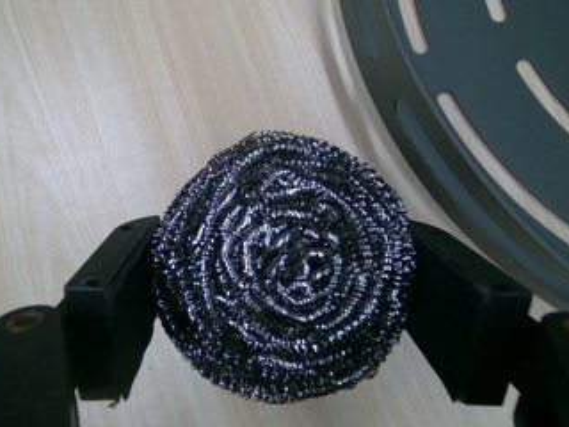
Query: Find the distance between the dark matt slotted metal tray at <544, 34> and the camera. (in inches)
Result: ~7.1 in.
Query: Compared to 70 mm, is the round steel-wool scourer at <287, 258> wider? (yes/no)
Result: No.
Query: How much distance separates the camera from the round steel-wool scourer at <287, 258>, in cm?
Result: ~6.6 cm.
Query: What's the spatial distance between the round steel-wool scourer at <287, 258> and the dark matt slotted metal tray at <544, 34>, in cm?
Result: ~20.1 cm.
